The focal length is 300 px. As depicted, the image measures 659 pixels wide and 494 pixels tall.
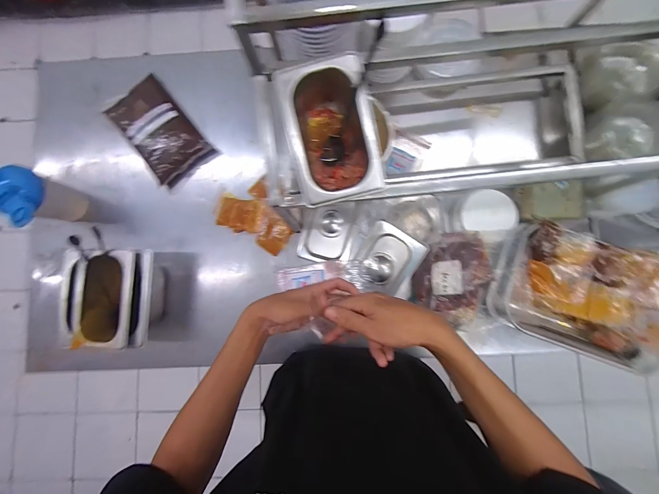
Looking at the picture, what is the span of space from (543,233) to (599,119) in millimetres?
236

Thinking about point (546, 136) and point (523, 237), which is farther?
point (546, 136)

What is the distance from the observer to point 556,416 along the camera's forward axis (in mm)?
1389

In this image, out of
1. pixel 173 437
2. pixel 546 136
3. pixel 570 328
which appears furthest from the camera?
pixel 546 136

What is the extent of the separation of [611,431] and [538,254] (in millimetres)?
1423

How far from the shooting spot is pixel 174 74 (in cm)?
68.6

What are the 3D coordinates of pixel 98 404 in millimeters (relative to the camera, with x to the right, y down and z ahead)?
(-1114, 761, 1441)

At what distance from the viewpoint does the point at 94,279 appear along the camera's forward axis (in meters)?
0.543

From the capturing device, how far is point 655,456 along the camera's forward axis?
130.8 centimetres

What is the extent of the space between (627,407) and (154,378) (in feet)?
7.355

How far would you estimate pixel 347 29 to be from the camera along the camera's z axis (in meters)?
0.479

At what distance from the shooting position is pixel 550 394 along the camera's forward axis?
1.395 meters

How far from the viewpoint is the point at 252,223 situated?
0.630 meters

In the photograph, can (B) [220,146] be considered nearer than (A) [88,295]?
No

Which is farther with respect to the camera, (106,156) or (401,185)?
(106,156)

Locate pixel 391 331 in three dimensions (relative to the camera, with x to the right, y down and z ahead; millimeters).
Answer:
(72, 98, 346)

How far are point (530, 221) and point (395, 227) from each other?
0.842ft

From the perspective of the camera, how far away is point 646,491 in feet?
4.205

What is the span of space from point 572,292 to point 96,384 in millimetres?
1867

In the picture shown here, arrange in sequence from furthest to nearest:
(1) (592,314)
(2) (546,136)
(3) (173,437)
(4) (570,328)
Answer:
(2) (546,136) → (4) (570,328) → (1) (592,314) → (3) (173,437)

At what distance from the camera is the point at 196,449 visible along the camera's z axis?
36.6cm

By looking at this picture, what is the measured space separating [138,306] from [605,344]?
861 mm

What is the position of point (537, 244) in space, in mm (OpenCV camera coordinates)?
(388, -5, 558)
